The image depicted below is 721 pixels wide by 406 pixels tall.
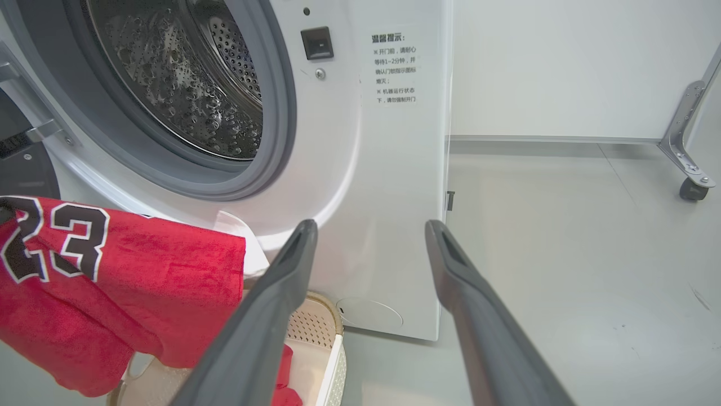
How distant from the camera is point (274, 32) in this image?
0.654 feet

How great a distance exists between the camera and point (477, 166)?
802 mm

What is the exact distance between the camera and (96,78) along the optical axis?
0.33m

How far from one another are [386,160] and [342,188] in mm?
57

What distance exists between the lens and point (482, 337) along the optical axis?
62 mm

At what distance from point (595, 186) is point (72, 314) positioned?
949 millimetres

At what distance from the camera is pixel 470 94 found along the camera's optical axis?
2.361 ft

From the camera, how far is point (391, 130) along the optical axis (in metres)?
0.21

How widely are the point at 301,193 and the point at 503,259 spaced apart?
1.474ft

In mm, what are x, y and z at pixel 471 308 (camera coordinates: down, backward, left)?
(26, -68, -28)

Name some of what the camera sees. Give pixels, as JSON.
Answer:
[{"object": "caster", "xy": [689, 185]}]

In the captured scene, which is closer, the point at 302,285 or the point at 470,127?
the point at 302,285

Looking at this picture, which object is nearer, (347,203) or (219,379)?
(219,379)

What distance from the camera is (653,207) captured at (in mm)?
589

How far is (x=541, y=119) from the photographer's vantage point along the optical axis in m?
0.71

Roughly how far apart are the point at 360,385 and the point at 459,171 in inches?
23.49

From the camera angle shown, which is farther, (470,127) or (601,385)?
(470,127)

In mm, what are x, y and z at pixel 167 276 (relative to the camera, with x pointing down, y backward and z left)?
(65, -240, 167)
